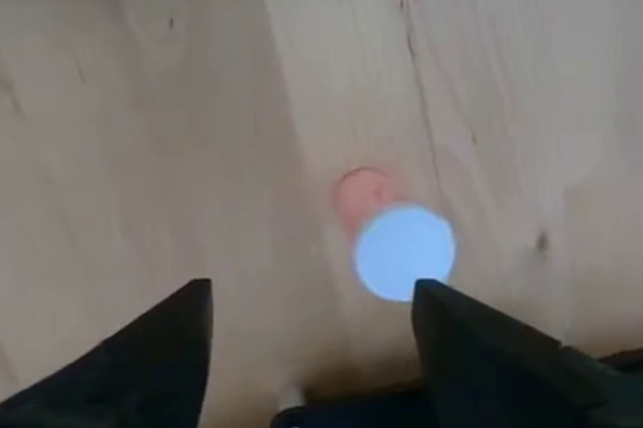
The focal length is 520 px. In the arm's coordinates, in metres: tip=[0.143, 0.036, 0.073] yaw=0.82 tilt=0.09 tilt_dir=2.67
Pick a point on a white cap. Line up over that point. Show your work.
White cap: pixel (405, 250)
Where the gripper would land: (305, 199)
Gap right in the image ≈ 0.024 m
Gap up in the image ≈ 0.001 m
Image right, in the arm's axes = (cos(yaw), sin(yaw)) = (cos(0.82), sin(0.82)) = (0.682, 0.731)
Image up, in the arm's axes = (-sin(yaw), cos(yaw)) = (-0.731, 0.682)
Move = gap right * image right + gap up * image up = 0.024 * (0.682, 0.731) + 0.001 * (-0.731, 0.682) = (0.016, 0.018) m
New position = tip + move = (0.143, 0.036) + (0.016, 0.018) = (0.159, 0.054) m
Length of the move = sqrt(0.016^2 + 0.018^2) = 0.024 m
Lined up before moving (within 0.02 m)? 0.024 >= 0.02, so no
